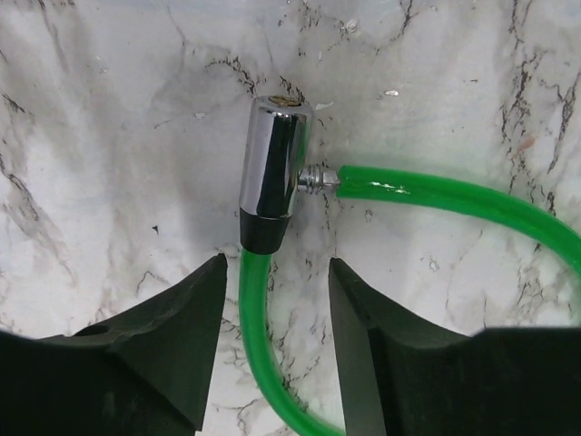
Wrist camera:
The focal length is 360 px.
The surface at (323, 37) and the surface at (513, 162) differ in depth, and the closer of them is the surface at (323, 37).
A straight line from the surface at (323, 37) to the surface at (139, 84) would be 6.7cm long.
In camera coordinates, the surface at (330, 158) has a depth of 14.2cm.
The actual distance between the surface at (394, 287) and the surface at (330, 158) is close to 7.5cm.
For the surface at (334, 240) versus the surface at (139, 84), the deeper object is the surface at (334, 240).
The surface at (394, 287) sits 17.5cm from the camera.
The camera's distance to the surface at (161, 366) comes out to 8.2cm.
